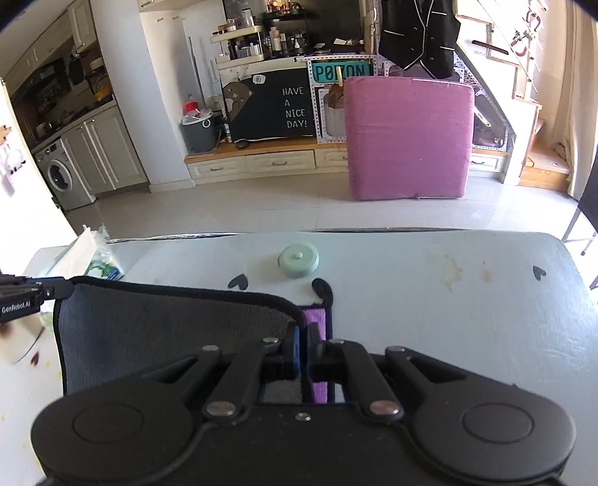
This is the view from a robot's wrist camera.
<question>Quick one: depth of the towel at (168,329)? Use m. Leave out the unit.</question>
<answer>0.17</answer>
<question>Estimate the distance from the camera to the spot at pixel (386,140). Use m. Leave out the unit.</question>
<answer>1.39</answer>
<question>How far off is the spot at pixel (242,57) from whoever took this picture? Use m. Leave out the unit.</question>
<answer>1.40</answer>
<question>So how far away from us is the spot at pixel (475,287) in this picture? Use m. Leave out the unit.</question>
<answer>0.30</answer>
<question>Which sits closer to the camera, the spot at pixel (402,151) or the spot at pixel (289,211), in this frame?</question>
<answer>spot at pixel (402,151)</answer>
<question>What's the range from the camera to the spot at pixel (464,185)? Use m. Leave out the unit.</question>
<answer>1.51</answer>
<question>Say whether the spot at pixel (302,215) is located less than 0.7 meters from the camera that shot this.</question>
<answer>No</answer>
<question>Could you work out the distance between the towel at (168,329) and the spot at pixel (475,287)? Use m. Leave out the unit.</question>
<answer>0.33</answer>
